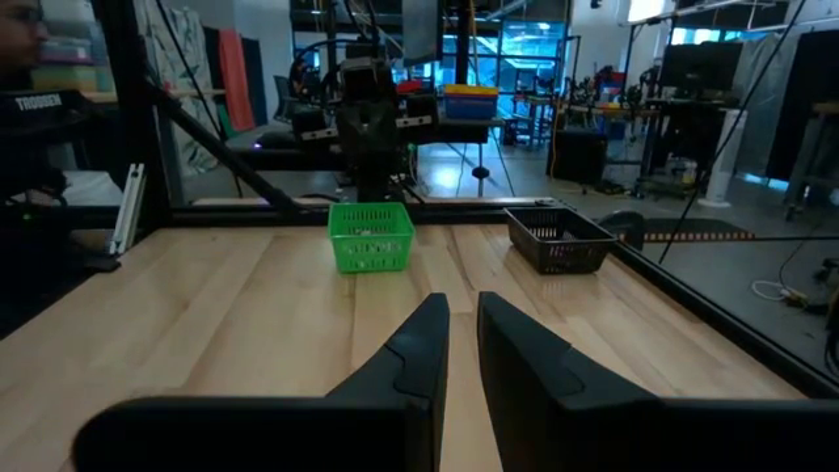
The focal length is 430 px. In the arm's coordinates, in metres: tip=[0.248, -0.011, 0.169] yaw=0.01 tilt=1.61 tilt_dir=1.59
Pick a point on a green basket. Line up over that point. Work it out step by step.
Green basket: at (376, 241)
Spot straight below the gripper: below the picture
Offset right in the picture ≈ -0.067 m
Offset up in the picture ≈ 0.423 m
Picture right, in the arm's axes = (cos(yaw), sin(yaw)) = (cos(0.01), sin(0.01)) = (1.000, 0.010)
Picture up, in the arm's axes = (-sin(yaw), cos(yaw)) = (-0.010, 1.000)
Move = offset right * picture right + offset up * picture up = -0.067 * (1.000, 0.010) + 0.423 * (-0.010, 1.000) = (-0.071, 0.422) m
New position = tip + move = (0.248, -0.011) + (-0.071, 0.422) = (0.177, 0.411) m
Length of the move = sqrt((-0.071)^2 + 0.422^2) = 0.428 m
Lined up before the move (within 0.02 m)? 0.428 >= 0.02, so no
